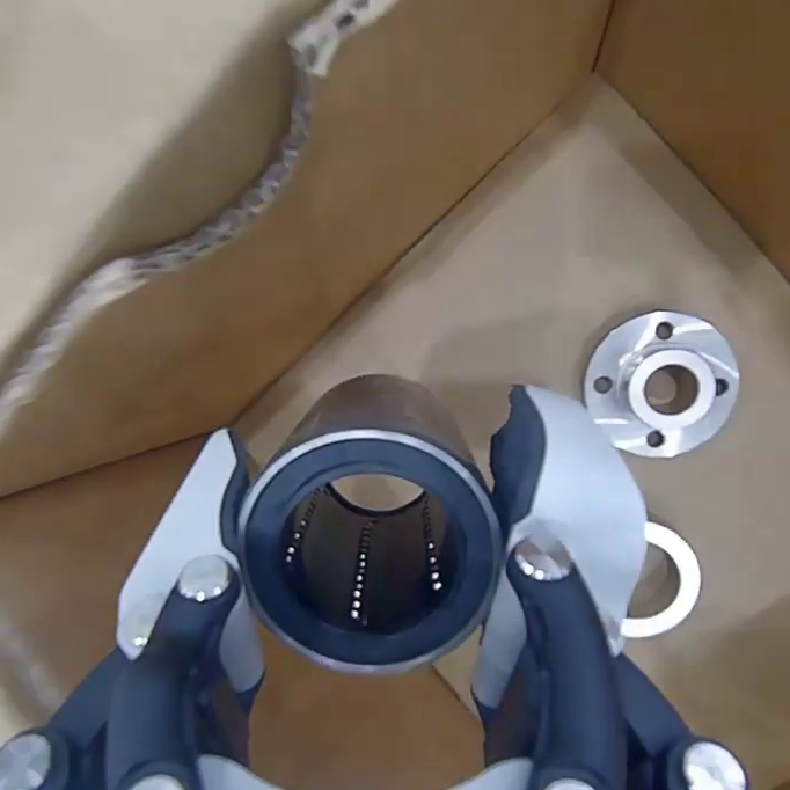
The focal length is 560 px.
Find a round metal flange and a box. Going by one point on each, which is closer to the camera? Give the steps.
Round metal flange: at (664, 373), depth ≈ 21.8 cm
Box: at (82, 166), depth ≈ 9.9 cm
Comparison: 9.9 < 21.8
Answer: box
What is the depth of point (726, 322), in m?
0.208
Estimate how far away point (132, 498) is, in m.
0.217
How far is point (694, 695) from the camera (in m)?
0.239
